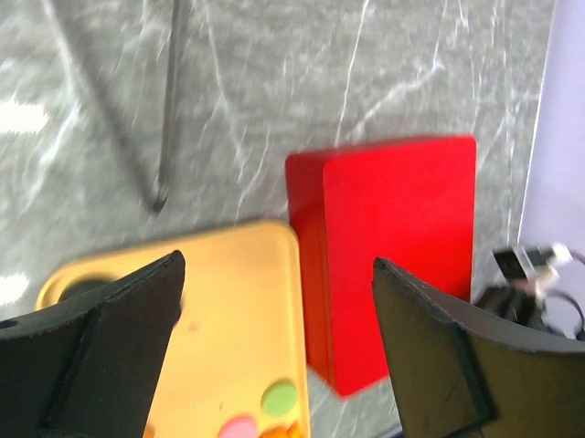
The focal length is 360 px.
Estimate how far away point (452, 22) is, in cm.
42.2
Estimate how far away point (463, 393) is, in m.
0.071
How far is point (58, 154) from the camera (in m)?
0.252
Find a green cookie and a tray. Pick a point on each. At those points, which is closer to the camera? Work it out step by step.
Green cookie: pixel (280, 398), depth ≈ 39.8 cm
Tray: pixel (238, 292), depth ≈ 34.7 cm
Comparison: 34.7 < 39.8
Closer: tray
